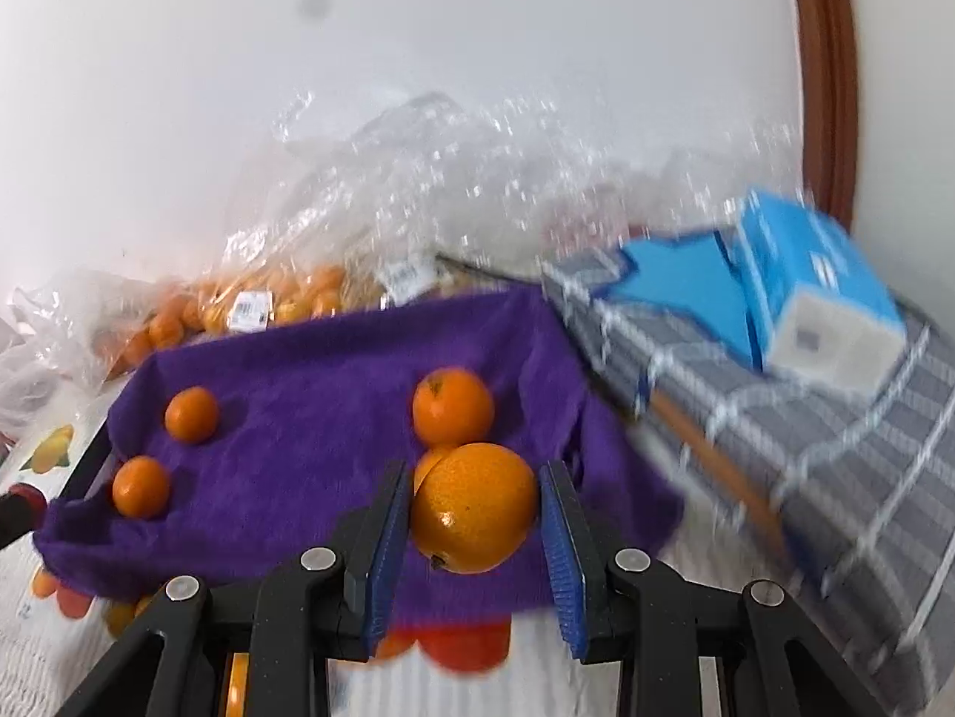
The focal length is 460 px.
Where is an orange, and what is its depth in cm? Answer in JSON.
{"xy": [473, 509], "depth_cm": 10.3}
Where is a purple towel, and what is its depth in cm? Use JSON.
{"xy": [312, 400], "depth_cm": 29.7}
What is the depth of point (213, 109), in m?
0.375
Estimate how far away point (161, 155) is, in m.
0.391
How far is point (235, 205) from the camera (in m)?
0.432
